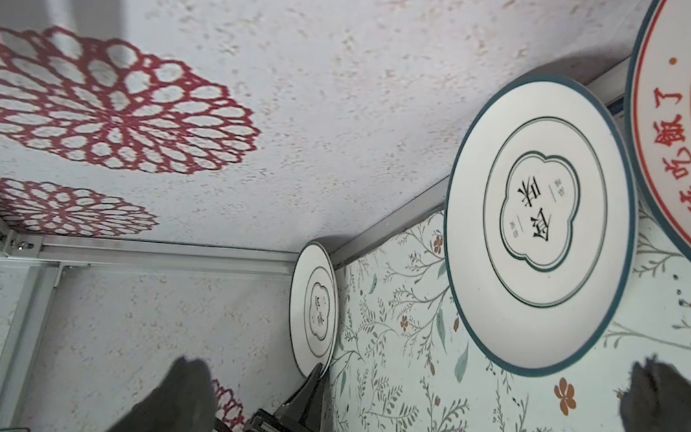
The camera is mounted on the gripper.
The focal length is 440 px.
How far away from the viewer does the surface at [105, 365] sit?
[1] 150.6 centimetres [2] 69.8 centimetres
[2] 69.8 centimetres
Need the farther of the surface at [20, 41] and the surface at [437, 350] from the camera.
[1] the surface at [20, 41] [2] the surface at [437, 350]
[2] the surface at [437, 350]
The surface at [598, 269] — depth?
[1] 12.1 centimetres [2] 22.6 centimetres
[2] 22.6 centimetres
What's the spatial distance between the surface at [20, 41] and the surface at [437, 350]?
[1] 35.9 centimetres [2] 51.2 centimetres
[1] 35.9 centimetres
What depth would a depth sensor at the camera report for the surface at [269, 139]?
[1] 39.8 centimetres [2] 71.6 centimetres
[1] 39.8 centimetres
